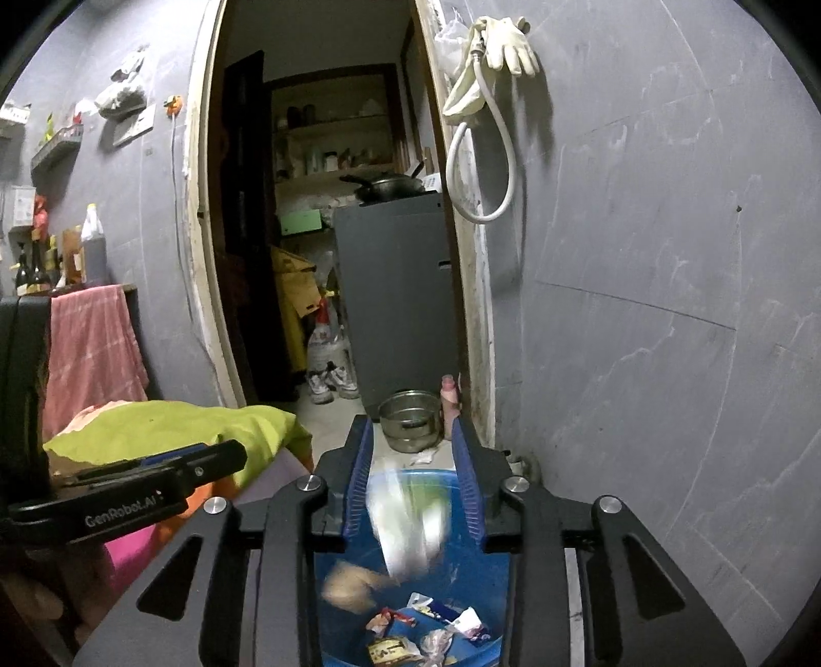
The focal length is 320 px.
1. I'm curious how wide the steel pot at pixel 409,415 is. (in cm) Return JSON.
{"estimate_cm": 20.7}
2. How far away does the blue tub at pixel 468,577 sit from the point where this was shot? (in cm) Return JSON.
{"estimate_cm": 34.2}
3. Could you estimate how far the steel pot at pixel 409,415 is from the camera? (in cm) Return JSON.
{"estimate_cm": 108.7}
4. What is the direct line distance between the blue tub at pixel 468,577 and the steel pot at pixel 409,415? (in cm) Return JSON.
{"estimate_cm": 75.3}
